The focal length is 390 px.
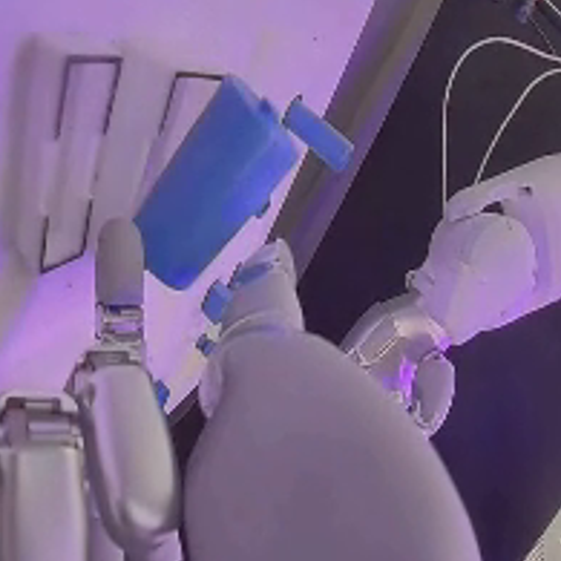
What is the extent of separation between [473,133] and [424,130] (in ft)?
0.287

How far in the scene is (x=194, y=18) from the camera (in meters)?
0.128

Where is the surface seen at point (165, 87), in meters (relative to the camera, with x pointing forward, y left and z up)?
(0.114, 0.034, 0.049)

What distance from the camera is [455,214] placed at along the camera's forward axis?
39.2cm

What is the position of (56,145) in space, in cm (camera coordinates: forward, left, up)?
(9.3, 5.9, 3.2)

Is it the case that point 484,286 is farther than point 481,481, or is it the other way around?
point 481,481

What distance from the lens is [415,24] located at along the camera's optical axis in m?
0.503

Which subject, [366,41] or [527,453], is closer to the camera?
[366,41]

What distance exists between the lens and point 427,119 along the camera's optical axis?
0.683m

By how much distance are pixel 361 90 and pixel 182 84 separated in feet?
1.145

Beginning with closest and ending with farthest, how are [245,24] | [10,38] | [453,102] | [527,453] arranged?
[10,38], [245,24], [453,102], [527,453]

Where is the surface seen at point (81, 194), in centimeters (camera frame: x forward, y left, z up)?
(10.9, 6.0, 2.3)

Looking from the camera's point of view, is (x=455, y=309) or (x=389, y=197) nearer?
(x=455, y=309)

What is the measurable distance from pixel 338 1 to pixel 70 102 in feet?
0.667

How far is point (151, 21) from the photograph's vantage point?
0.111m

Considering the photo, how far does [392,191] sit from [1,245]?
0.719 meters

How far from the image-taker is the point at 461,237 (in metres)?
0.378

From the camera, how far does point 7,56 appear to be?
0.072 m

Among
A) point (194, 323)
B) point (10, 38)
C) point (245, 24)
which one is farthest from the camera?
point (194, 323)

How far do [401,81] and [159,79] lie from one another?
0.648 meters

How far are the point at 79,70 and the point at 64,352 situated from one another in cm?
11.4

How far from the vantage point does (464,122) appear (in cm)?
65.4

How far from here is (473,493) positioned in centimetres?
92.9
